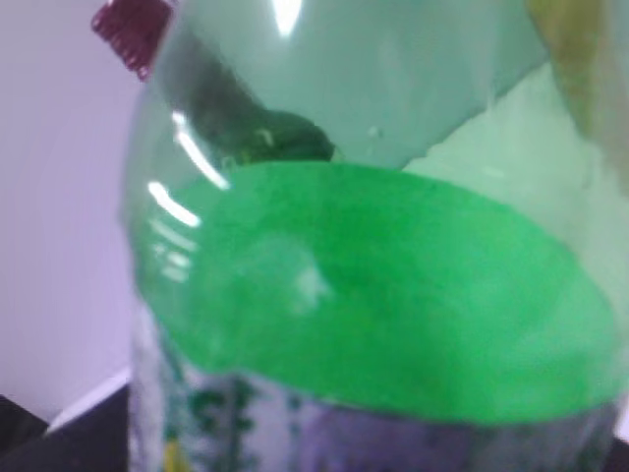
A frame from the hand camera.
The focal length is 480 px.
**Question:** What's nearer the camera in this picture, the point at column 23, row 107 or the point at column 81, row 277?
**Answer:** the point at column 23, row 107

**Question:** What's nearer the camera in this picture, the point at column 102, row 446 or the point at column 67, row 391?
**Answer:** the point at column 102, row 446

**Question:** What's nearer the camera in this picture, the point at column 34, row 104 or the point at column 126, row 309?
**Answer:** the point at column 34, row 104

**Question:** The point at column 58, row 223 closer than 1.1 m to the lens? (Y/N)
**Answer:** Y

